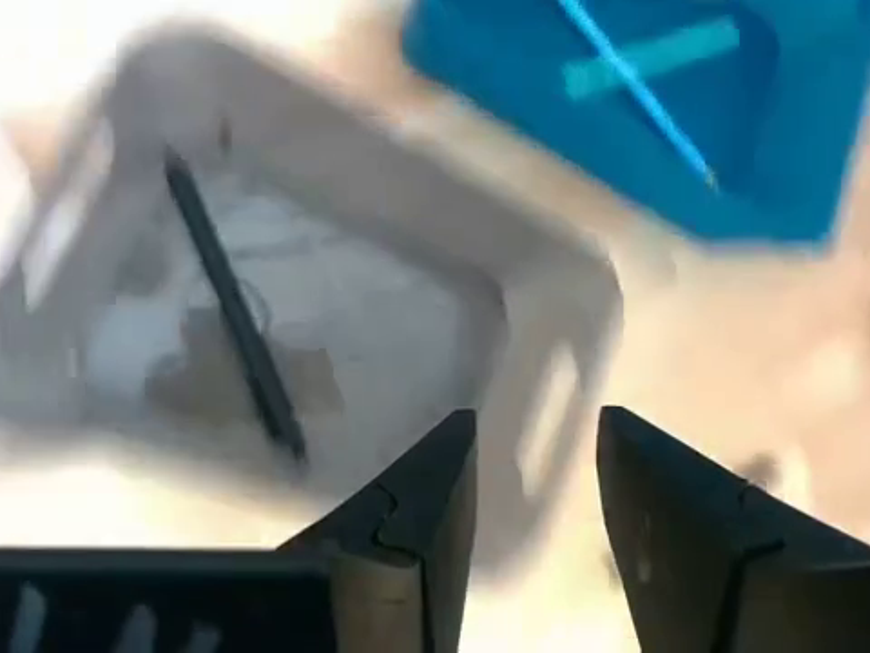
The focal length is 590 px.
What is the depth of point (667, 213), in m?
0.331
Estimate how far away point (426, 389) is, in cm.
29.3
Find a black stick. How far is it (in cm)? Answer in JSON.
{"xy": [265, 381], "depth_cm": 25.6}
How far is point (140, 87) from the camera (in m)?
0.193
